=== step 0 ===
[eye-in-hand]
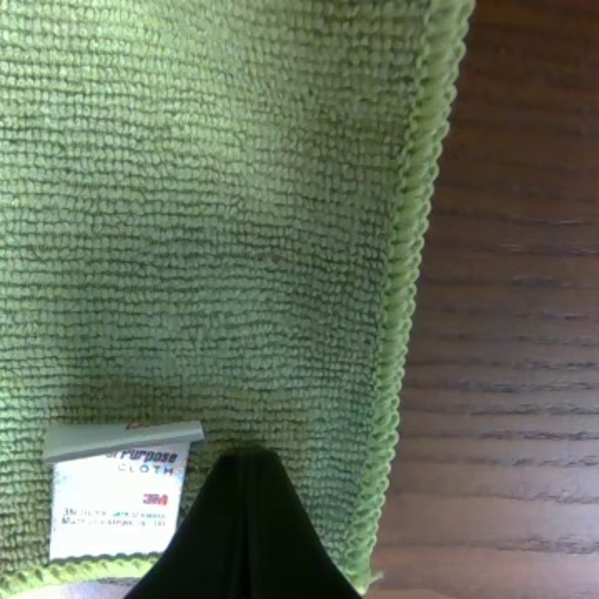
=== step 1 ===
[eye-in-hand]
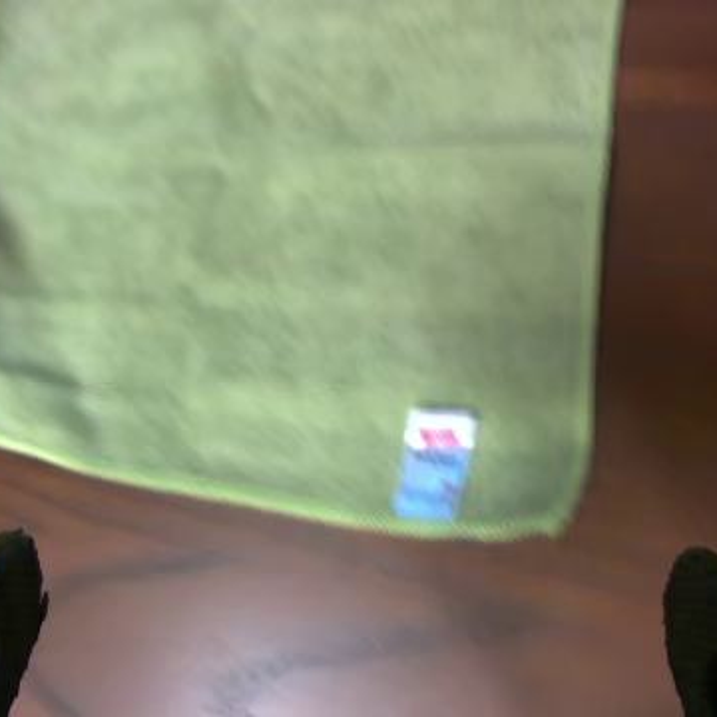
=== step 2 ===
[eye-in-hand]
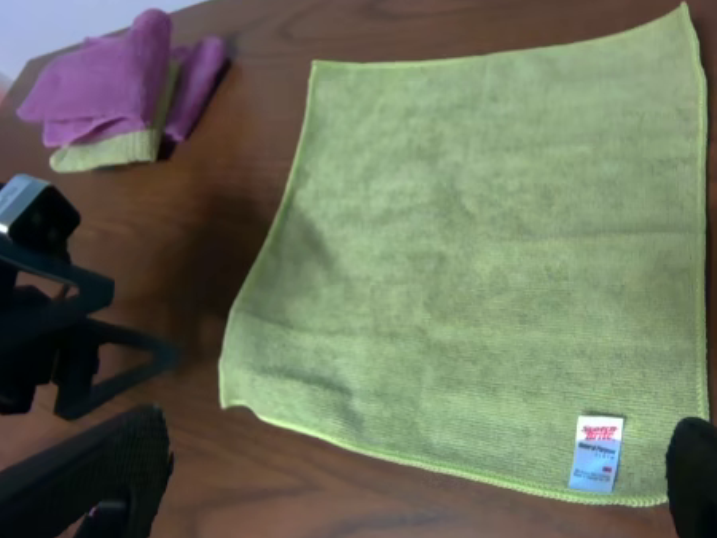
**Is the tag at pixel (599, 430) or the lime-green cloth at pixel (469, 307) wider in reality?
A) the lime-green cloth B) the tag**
A

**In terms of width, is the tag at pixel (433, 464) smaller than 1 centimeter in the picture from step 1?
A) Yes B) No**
B

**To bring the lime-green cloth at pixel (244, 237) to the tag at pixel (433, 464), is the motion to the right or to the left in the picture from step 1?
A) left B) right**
B

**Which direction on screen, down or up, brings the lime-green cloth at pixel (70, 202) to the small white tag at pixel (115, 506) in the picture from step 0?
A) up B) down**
B

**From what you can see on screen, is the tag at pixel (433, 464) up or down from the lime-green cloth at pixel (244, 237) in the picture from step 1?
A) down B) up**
A

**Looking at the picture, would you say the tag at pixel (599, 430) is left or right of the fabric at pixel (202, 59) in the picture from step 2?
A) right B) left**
A

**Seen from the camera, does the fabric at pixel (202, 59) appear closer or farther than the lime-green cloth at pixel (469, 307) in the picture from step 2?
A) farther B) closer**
A

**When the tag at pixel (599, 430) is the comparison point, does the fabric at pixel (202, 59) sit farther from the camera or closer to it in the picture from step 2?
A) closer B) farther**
B

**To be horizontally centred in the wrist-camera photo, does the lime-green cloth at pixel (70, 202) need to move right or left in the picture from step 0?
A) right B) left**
A

